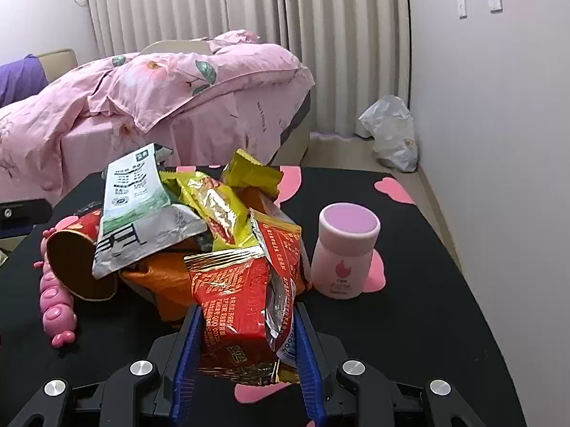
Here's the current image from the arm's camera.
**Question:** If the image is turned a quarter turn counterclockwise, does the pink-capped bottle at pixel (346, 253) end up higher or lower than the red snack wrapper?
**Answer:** higher

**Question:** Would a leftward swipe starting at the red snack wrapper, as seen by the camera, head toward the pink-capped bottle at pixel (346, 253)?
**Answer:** no

